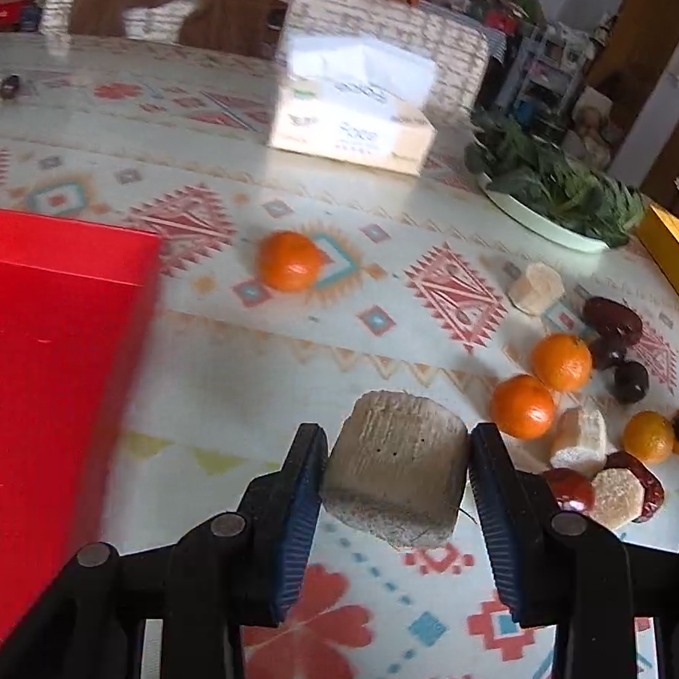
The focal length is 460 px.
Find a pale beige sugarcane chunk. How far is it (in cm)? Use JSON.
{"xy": [395, 477], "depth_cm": 10.0}
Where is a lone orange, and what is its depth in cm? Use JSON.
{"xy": [289, 259], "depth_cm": 23.4}
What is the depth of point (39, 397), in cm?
14.8
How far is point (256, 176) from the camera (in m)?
0.33
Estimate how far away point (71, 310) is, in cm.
18.3
